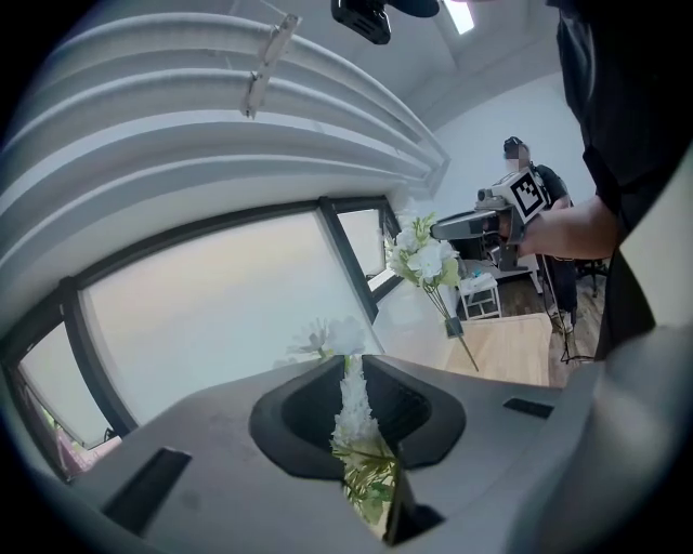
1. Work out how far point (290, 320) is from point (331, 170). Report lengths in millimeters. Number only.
914
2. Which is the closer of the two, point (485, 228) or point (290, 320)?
point (485, 228)
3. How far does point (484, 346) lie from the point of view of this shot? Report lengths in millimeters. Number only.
487
